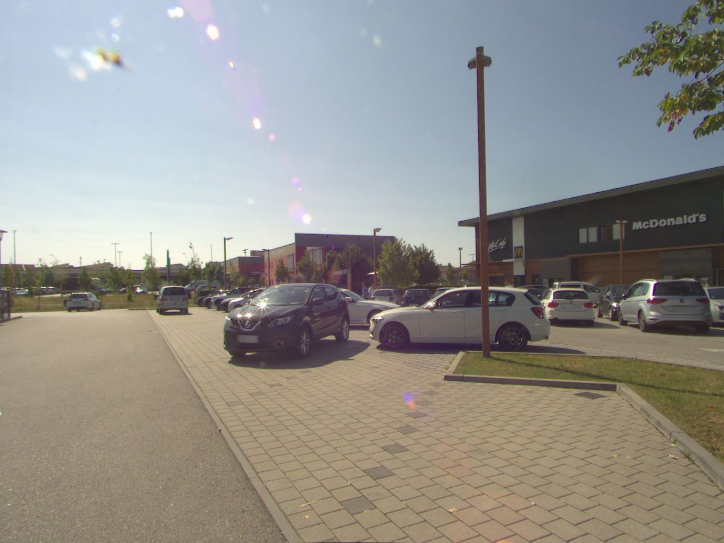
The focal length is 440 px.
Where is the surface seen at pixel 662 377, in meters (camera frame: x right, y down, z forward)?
(4.65, 1.59, 6.98)

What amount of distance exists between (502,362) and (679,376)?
8.74 ft

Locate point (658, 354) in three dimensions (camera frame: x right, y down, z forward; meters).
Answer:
(6.36, 1.73, 9.70)

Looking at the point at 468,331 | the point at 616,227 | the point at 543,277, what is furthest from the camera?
the point at 543,277

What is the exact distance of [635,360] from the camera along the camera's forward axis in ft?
27.9

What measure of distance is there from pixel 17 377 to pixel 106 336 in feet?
22.0

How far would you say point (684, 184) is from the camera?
114ft

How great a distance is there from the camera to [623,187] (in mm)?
38094

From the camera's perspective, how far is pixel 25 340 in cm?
1249

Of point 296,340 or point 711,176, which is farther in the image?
point 711,176

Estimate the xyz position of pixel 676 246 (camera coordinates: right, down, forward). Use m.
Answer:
(25.24, -1.90, 36.47)

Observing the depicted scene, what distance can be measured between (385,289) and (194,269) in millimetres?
26207

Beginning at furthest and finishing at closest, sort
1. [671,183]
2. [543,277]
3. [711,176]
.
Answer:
[543,277] > [671,183] > [711,176]

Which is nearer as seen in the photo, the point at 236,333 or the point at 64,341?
the point at 236,333

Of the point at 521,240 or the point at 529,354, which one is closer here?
the point at 529,354

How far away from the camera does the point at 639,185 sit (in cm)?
3726

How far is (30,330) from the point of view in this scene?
15.2m

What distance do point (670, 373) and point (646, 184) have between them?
35.6 meters

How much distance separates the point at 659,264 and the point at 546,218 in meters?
12.4

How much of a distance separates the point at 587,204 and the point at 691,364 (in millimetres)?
38734

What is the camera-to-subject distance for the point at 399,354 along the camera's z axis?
32.4 ft

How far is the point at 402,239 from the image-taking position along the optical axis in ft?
117

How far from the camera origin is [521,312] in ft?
32.6
